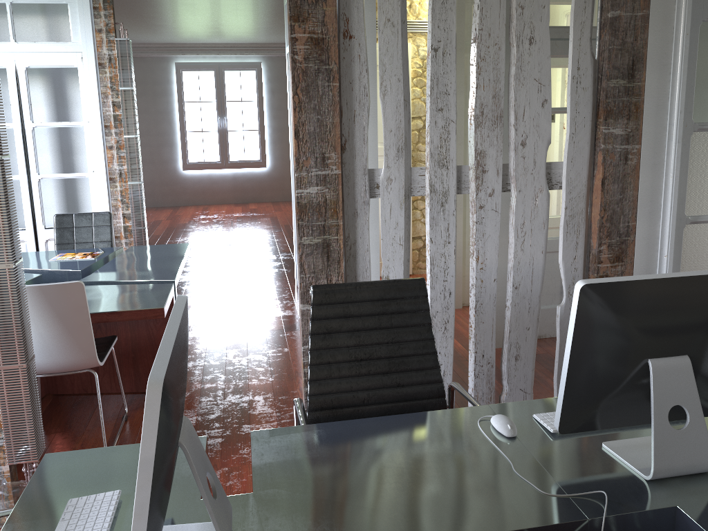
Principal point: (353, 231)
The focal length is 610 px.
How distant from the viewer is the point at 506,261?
13.6 ft

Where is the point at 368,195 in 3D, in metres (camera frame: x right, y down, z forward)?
(0.06, -0.14, 2.44)

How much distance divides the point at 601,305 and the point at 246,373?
2.92 meters

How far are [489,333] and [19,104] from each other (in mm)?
4368

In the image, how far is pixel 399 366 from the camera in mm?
2165

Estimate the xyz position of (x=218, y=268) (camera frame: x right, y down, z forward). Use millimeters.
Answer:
(-1486, 411, 6732)

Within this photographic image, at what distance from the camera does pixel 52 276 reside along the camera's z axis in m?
4.03

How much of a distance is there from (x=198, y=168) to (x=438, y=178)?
385 inches

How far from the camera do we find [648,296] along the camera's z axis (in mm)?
1425

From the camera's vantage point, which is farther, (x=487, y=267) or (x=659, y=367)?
(x=487, y=267)

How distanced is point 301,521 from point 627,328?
0.86 metres

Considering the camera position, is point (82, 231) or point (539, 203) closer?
point (539, 203)

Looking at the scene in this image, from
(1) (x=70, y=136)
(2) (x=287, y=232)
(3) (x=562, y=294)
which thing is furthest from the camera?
(2) (x=287, y=232)

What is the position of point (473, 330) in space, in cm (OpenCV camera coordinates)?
(52, 43, 264)

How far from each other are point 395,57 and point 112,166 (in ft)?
12.0

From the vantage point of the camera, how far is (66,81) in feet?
17.7

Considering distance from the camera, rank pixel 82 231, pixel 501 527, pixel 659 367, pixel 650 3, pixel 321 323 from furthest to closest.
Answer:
pixel 82 231, pixel 650 3, pixel 321 323, pixel 659 367, pixel 501 527

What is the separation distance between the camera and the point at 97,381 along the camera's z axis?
2.93 meters

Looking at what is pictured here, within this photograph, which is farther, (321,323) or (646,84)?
(646,84)

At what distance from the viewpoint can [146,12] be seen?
7917 millimetres

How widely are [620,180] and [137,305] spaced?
241cm

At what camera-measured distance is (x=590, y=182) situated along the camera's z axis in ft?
8.64

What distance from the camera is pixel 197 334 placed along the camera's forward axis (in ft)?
15.3
